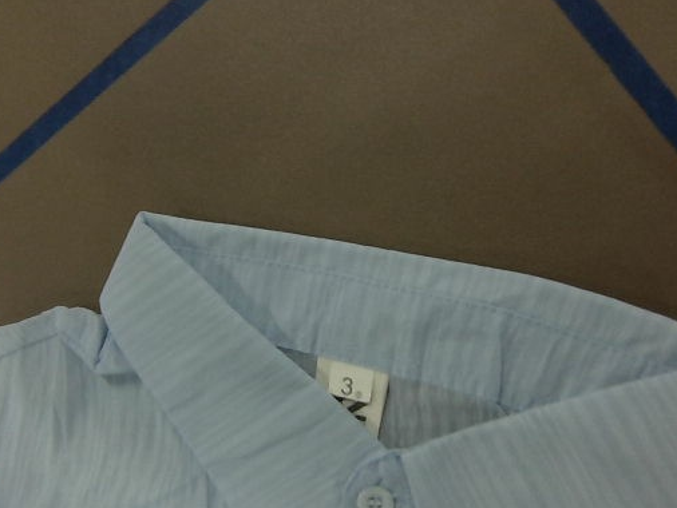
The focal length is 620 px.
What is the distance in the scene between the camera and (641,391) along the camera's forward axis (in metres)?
0.191

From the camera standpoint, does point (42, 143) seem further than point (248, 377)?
Yes

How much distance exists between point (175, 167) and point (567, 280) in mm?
142

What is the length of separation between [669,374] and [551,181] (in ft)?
0.225

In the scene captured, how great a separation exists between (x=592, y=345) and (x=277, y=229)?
110 millimetres

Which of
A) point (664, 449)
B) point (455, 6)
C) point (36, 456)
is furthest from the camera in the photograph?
point (36, 456)

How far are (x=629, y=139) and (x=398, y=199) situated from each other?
74 millimetres

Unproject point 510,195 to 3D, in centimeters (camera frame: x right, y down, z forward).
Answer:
(5.6, -1.9, 20.7)

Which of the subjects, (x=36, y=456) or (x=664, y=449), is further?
(x=36, y=456)

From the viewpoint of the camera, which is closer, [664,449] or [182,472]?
[664,449]

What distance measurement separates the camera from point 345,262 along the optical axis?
21.4cm

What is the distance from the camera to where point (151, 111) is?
23.0cm

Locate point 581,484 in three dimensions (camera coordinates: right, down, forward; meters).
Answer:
(0.074, 0.071, 0.193)

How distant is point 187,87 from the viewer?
228mm

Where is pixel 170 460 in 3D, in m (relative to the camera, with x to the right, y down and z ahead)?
(-0.062, 0.077, 0.226)

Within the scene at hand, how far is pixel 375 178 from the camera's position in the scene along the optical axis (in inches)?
8.48

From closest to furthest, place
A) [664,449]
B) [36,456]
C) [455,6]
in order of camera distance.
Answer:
1. [664,449]
2. [455,6]
3. [36,456]

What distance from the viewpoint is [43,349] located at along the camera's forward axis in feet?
0.774

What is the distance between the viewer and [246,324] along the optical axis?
21.7 centimetres

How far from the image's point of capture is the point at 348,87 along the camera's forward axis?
21.8 cm

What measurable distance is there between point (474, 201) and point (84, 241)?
14.5 centimetres

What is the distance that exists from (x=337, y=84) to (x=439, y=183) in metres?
0.050

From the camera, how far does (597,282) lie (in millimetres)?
200
